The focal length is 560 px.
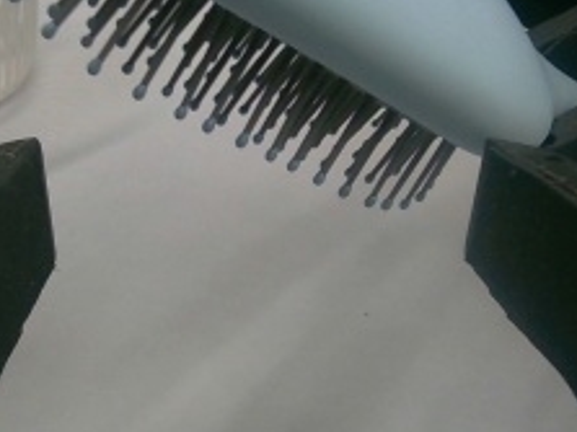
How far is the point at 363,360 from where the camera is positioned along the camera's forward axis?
0.708 ft

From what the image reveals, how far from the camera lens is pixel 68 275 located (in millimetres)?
201

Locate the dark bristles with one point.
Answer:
(241, 94)

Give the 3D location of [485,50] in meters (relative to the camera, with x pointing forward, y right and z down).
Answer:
(0.111, 0.037, -0.032)

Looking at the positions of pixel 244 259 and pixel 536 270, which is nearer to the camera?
pixel 536 270

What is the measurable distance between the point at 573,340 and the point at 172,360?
0.447 ft

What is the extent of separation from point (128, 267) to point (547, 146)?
148mm

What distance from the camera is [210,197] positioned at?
25.0 cm

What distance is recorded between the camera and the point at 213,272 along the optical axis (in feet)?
0.729

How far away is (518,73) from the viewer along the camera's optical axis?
0.385ft

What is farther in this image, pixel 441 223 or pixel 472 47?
pixel 441 223

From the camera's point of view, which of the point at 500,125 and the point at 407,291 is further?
the point at 407,291

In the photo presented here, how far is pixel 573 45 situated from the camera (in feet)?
0.503

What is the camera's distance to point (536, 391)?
0.759 ft

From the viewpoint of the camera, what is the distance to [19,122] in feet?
0.808

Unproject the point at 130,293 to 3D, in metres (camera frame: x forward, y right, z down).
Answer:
(0.204, -0.059, 0.029)

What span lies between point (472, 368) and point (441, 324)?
0.021 m
